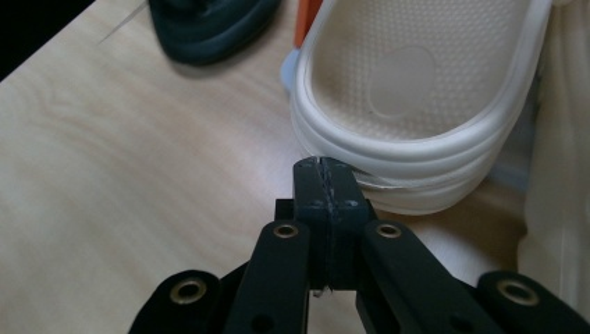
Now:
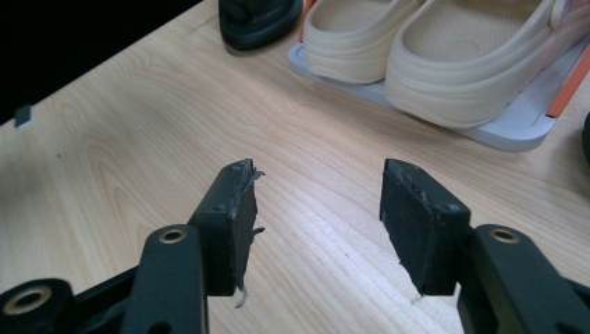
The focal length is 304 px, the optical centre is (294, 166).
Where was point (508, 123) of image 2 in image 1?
out of view
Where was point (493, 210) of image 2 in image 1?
out of view
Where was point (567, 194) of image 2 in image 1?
out of view
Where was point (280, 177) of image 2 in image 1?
out of view
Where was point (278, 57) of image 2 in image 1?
[262, 77]
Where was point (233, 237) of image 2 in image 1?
on the gripper
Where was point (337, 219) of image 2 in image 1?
out of view
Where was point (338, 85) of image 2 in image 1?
hidden
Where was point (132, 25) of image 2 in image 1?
[21, 27]
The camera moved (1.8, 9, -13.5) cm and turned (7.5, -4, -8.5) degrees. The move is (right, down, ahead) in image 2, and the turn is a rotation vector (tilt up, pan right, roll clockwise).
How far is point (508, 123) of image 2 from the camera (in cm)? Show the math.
Same point in image 1: out of view, so can't triangulate
Depth ≈ 20.9 cm
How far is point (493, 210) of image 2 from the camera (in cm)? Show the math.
Same point in image 1: out of view, so can't triangulate
Depth ≈ 18.7 cm
